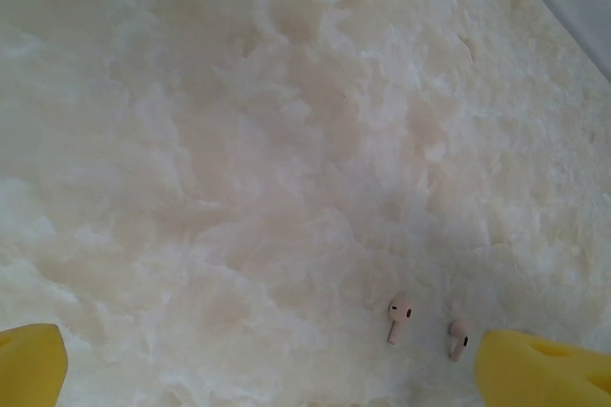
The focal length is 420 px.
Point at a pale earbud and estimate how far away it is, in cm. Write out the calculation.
Position in the image: (399, 308)
Edge pixels: (399, 336), (401, 292)
Apparent span = √((401 − 399)² + (336 − 292)²) = 44 px
Physical span ≈ 3.2 cm
Distance from the camera = focal length × physical span / apparent span = 420 × 3.2 / 44 = 30.5 cm
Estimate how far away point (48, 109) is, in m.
0.20
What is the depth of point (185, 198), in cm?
22.9
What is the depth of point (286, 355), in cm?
25.8
